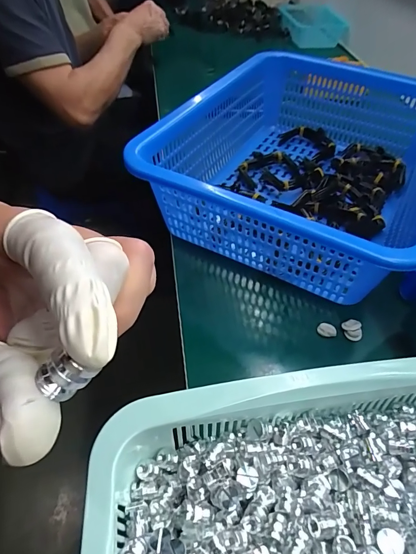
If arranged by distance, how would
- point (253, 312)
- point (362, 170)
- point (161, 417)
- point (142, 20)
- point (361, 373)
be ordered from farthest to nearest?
point (142, 20) > point (362, 170) > point (253, 312) > point (361, 373) > point (161, 417)

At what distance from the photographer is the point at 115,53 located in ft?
2.583

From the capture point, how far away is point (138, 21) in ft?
2.694

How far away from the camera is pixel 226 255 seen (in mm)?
491

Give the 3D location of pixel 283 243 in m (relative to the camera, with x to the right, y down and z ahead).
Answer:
(0.084, -0.037, 0.402)

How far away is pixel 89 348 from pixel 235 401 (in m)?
0.174

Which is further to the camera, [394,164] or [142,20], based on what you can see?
[142,20]

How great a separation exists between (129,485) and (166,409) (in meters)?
0.054

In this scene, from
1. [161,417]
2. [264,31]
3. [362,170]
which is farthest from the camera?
[264,31]

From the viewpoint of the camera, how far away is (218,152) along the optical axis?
627mm

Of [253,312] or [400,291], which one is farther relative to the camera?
[253,312]

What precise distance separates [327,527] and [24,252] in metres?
0.221

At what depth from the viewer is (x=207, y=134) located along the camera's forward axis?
57.1 cm

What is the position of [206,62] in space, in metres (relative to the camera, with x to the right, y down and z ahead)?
(-0.004, -0.636, 1.089)

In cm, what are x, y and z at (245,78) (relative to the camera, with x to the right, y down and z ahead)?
(6.4, -33.3, 61.8)

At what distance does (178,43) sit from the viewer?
1.040 metres

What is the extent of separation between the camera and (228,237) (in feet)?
1.494

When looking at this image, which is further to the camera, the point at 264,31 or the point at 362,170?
the point at 264,31

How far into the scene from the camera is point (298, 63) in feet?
2.148

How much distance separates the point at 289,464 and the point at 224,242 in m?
0.285

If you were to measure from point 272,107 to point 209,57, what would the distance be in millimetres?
518

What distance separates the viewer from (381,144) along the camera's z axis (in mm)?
655

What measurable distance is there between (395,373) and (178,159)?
0.394 meters
